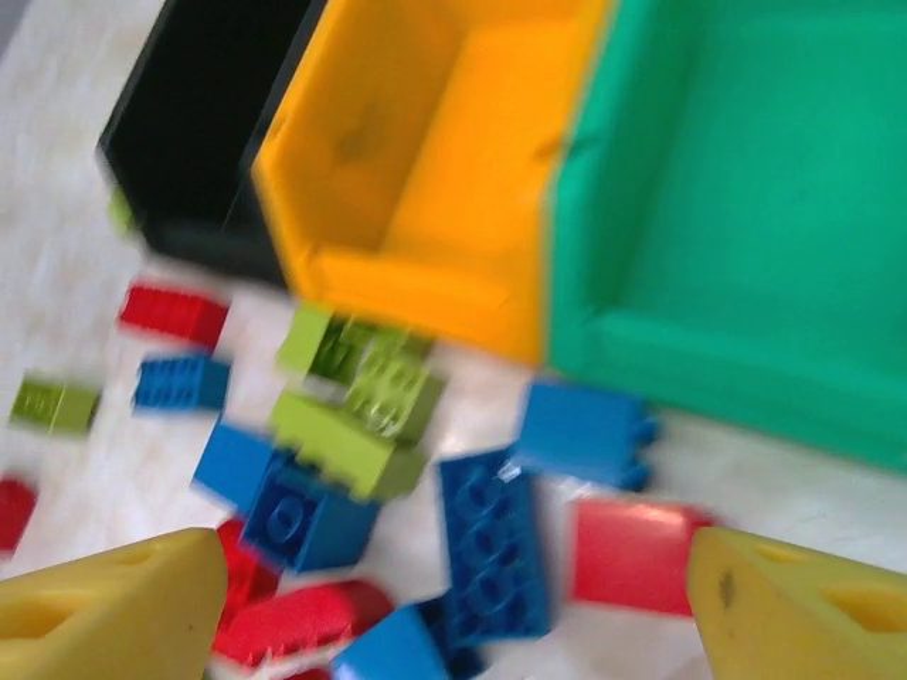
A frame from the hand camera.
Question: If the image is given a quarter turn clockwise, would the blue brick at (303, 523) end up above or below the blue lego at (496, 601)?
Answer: above

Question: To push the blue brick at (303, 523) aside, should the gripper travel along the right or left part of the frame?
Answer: left

